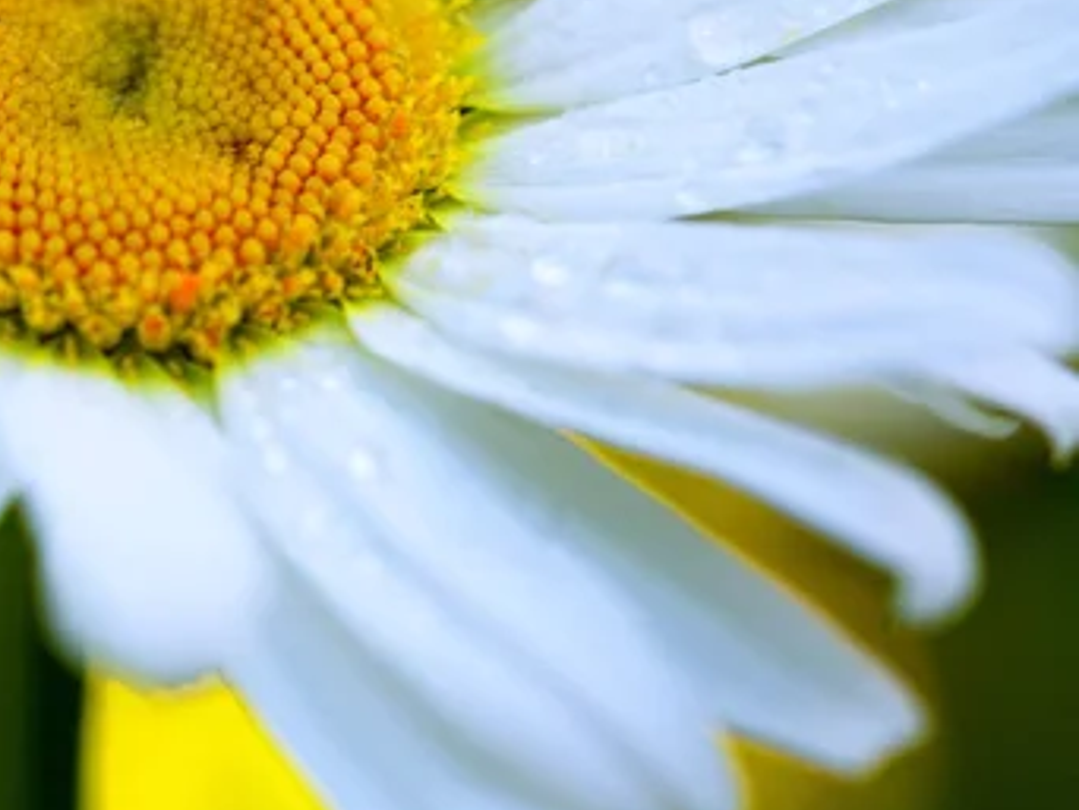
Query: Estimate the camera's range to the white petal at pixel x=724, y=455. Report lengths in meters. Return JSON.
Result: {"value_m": 0.090}
